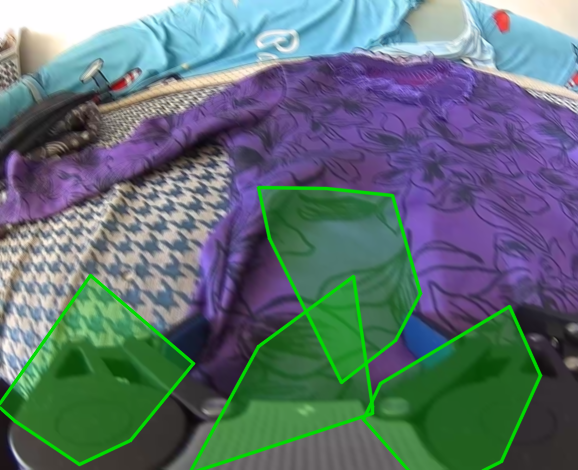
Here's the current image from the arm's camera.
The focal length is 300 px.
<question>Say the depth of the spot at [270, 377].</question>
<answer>Approximately 0.126 metres.</answer>
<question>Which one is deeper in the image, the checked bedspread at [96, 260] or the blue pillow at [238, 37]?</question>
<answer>My answer is the blue pillow.</answer>
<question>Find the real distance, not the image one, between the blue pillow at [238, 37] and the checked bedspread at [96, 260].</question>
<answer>0.456 metres or so.</answer>
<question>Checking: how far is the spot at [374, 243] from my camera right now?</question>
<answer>Depth: 0.173 metres.</answer>
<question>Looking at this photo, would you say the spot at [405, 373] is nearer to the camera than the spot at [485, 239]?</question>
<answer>yes</answer>
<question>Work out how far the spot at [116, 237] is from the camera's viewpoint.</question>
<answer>The spot at [116, 237] sits about 0.214 metres away.</answer>
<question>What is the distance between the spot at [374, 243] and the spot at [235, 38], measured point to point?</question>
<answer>They're about 0.478 metres apart.</answer>
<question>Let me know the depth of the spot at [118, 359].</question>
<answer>Close to 0.077 metres.</answer>
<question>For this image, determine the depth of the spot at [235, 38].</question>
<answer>0.453 metres.</answer>
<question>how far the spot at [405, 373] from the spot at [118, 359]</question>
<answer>Somewhere around 0.118 metres.</answer>
